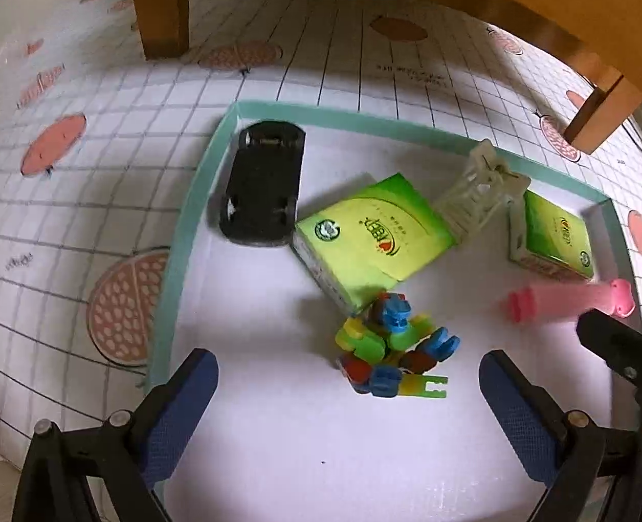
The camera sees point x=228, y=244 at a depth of 0.15 m.
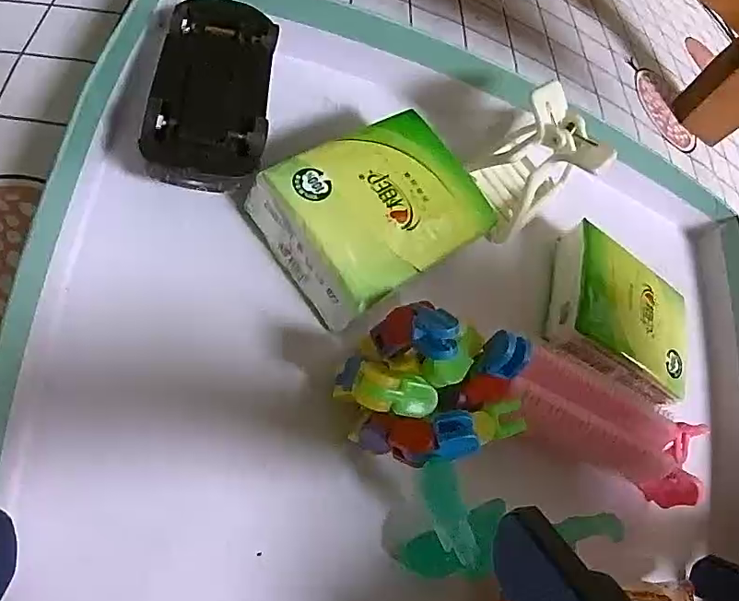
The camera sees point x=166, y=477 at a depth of 0.13 m.
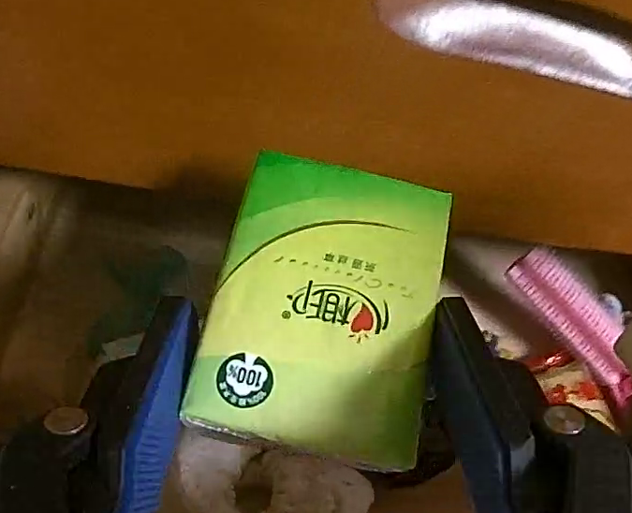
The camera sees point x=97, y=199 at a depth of 0.28 m.
